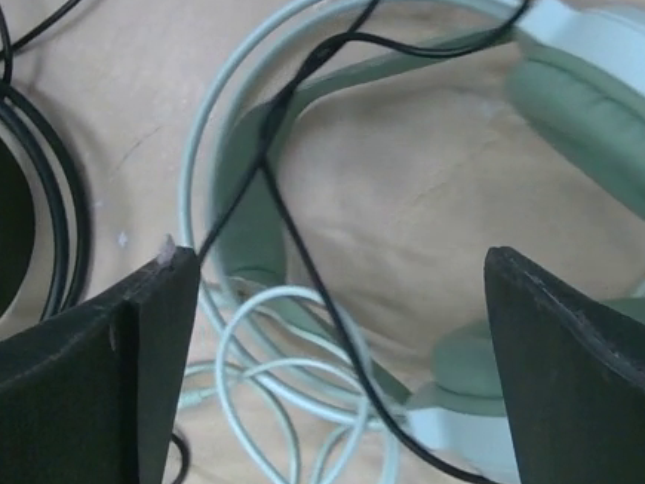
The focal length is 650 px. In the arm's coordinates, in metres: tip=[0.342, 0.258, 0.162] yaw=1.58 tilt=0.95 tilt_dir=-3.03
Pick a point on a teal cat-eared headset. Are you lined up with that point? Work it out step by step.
Teal cat-eared headset: pixel (638, 100)
Spot straight below the gripper: (391, 239)
Offset right in the image ~ 0.082 m
Offset up in the image ~ 0.045 m
Image right, in the arm's axes = (cos(yaw), sin(yaw)) = (cos(1.58), sin(1.58)) = (-0.009, 1.000)
Image up, in the arm's axes = (-sin(yaw), cos(yaw)) = (-1.000, -0.009)
Move = offset right * image right + offset up * image up = 0.082 * (-0.009, 1.000) + 0.045 * (-1.000, -0.009) = (-0.046, 0.082) m
Goal = tip + move = (0.342, 0.258) + (-0.046, 0.082) = (0.296, 0.340) m
Length of the move = sqrt((-0.046)**2 + 0.082**2) = 0.094 m
Lined up (within 0.02 m)? 0.094 >= 0.02, so no
